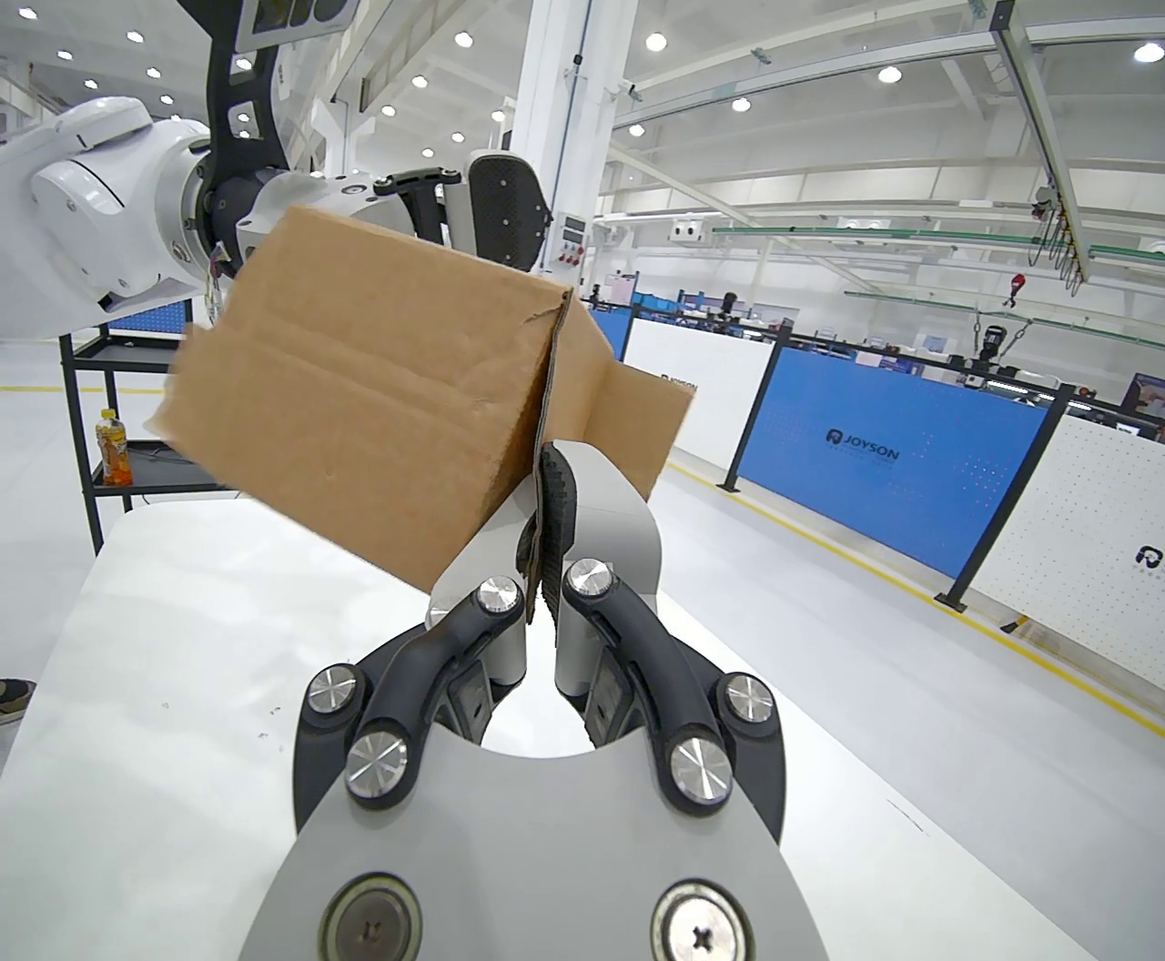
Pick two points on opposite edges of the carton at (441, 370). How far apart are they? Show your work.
Real span ≈ 8.3 cm
Opposite edges: (346, 548), (499, 265)
Span in the image = sqrt((499 - 346)^2 + (548 - 265)^2) = 322 px
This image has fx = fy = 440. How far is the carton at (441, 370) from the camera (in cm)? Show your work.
Distance = focal length * real span / span in the image = 440 * 8.3 / 322 = 11.3 cm
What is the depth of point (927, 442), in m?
2.23
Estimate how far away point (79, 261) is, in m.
0.23
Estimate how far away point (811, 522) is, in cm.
281.3
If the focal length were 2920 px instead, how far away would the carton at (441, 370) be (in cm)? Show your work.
Distance = focal length * real span / span in the image = 2920 * 8.3 / 322 = 75.3 cm
